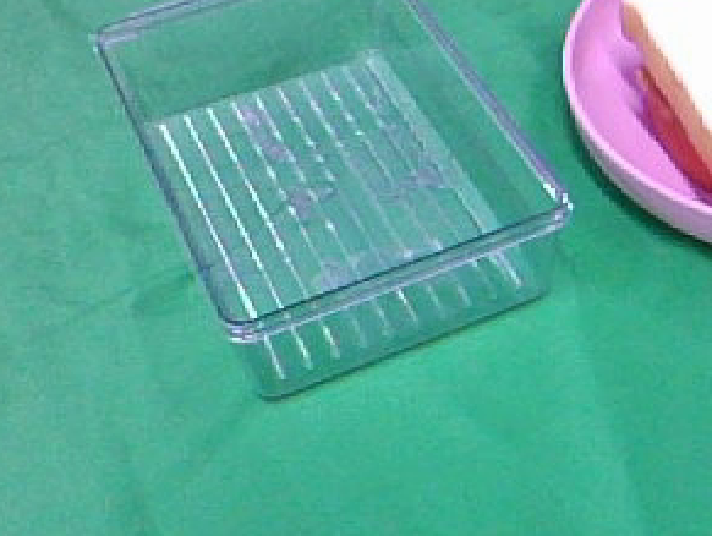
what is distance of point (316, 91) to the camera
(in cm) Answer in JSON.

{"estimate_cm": 55.9}

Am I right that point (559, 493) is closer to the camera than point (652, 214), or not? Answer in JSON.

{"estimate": true}

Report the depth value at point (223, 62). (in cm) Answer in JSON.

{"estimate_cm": 55.3}

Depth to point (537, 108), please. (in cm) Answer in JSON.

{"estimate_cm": 53.8}

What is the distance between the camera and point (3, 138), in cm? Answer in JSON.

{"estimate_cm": 55.8}

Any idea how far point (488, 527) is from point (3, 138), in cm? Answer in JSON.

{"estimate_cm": 29.3}

